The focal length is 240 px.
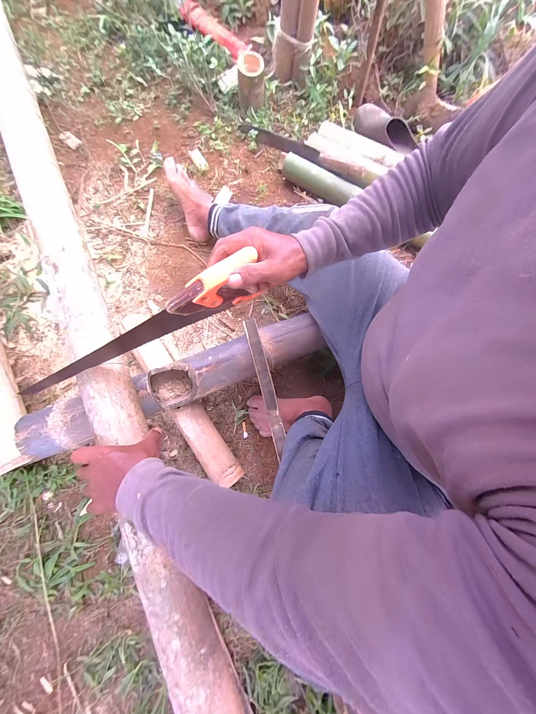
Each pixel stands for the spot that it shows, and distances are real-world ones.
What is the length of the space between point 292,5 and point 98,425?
1262 mm

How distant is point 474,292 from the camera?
6.70 inches

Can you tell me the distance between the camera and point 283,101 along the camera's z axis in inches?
33.79

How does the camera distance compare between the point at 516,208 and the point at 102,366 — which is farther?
the point at 102,366

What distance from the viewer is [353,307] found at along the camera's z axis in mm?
456

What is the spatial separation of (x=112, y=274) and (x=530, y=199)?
86.8 centimetres

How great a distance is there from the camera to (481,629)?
0.093 metres

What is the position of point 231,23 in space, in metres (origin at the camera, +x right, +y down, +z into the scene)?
(-0.131, -1.212, 0.874)

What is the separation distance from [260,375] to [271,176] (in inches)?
27.96

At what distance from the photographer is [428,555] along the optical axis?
119mm

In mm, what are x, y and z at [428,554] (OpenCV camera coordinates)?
(80, 98, 119)

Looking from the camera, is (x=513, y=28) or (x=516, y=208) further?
(x=513, y=28)

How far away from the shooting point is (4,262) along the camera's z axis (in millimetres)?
727

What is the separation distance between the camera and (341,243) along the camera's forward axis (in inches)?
12.72

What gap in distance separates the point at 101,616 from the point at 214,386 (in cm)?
55.4

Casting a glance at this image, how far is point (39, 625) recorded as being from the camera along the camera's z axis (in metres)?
0.523

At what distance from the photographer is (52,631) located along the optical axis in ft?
1.698

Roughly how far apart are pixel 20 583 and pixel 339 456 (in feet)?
2.531

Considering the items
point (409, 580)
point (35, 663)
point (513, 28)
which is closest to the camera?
point (409, 580)

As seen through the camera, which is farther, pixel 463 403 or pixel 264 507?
pixel 264 507

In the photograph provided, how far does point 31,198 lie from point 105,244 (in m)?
0.290

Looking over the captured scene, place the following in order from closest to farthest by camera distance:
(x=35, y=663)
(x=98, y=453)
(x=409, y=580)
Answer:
(x=409, y=580) → (x=98, y=453) → (x=35, y=663)

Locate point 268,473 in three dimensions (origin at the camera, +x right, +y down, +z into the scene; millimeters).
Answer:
(0, 289, 596)
